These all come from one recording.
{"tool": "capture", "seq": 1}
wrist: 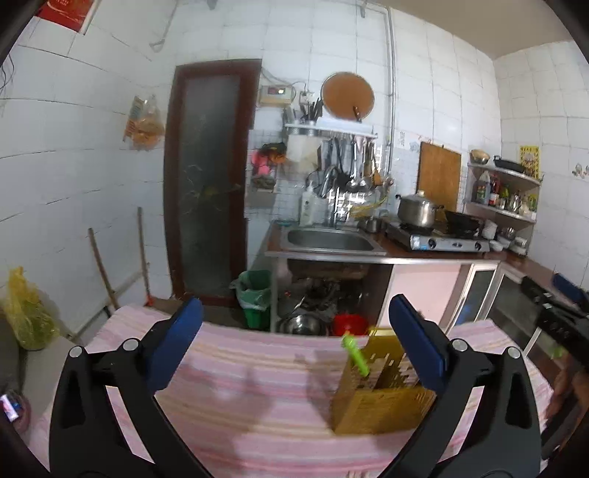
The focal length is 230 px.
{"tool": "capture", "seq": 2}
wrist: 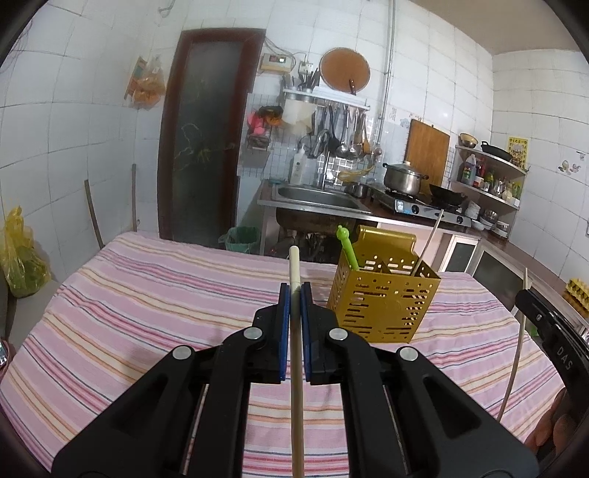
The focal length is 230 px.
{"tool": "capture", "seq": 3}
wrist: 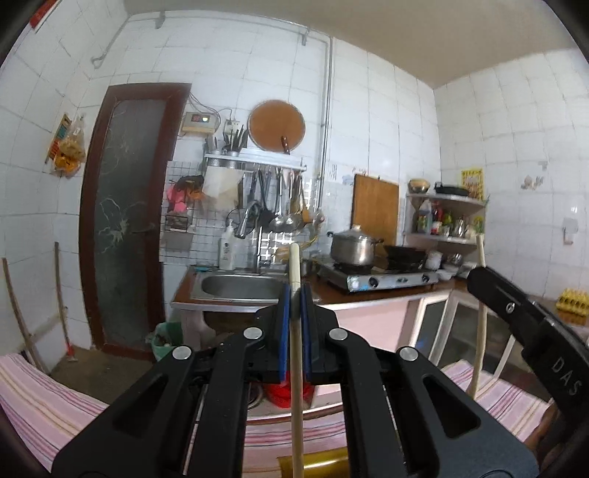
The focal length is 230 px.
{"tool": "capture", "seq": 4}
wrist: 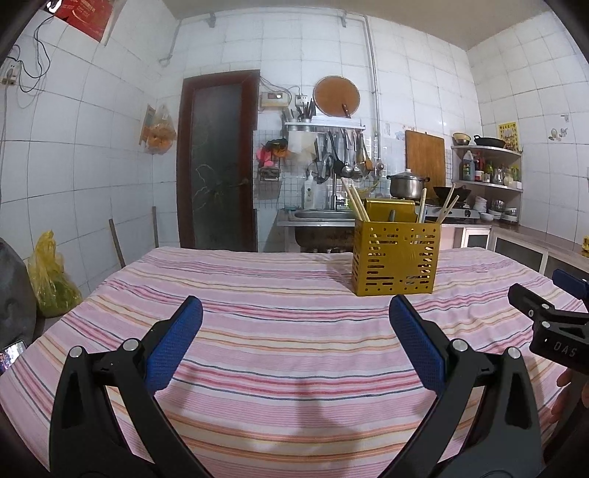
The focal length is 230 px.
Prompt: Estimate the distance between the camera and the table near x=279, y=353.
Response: 0.23 m

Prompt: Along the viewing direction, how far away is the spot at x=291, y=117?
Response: 1.50 m

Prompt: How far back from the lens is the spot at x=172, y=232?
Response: 1.70 m

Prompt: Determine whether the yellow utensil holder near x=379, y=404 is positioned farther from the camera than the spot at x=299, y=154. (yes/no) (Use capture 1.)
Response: No

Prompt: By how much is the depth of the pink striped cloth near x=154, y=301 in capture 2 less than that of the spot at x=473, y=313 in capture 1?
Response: 0.87 m

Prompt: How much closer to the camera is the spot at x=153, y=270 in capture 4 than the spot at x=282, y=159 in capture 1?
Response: 0.90 m

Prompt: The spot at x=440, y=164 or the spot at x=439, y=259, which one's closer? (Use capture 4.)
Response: The spot at x=439, y=259

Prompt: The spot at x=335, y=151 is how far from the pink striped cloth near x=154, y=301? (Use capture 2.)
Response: 1.33 m

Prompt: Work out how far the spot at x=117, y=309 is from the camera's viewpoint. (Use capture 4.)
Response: 0.25 m

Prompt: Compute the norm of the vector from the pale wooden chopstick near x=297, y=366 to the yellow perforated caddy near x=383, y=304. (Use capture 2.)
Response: 0.24 m

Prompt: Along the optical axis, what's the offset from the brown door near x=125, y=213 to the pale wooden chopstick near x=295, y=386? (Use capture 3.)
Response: -1.00 m

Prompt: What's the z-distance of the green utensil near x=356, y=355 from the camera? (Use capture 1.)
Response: 0.26 m

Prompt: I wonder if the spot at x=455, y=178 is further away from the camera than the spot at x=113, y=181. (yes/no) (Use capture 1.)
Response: Yes

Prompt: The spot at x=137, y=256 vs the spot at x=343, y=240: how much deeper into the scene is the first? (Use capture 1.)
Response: 0.25 m

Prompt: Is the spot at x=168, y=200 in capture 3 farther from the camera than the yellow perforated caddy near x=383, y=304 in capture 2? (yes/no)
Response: Yes

